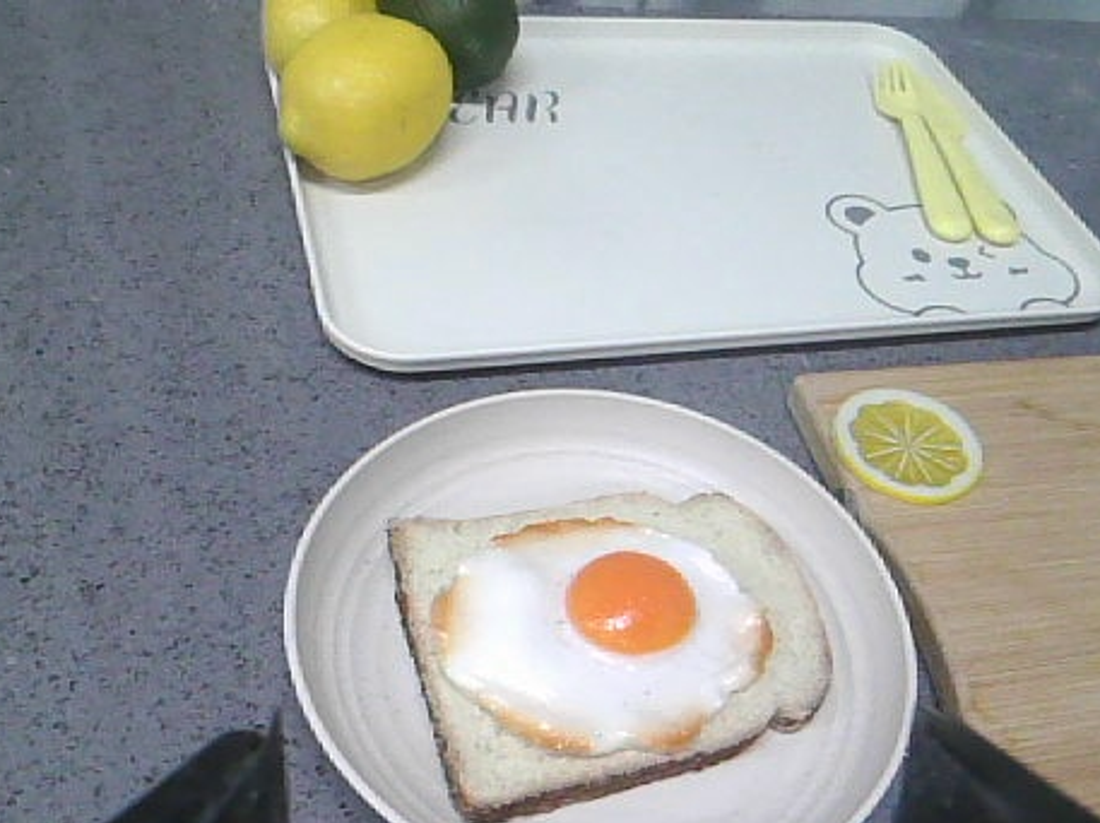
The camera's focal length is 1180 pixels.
If a hook dragged the lemon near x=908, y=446 horizontally until it lined up with the picture's centre, would it move left or right?
A. right B. left
B
Is the right half of the image free of the lemon?
A. no B. yes
A
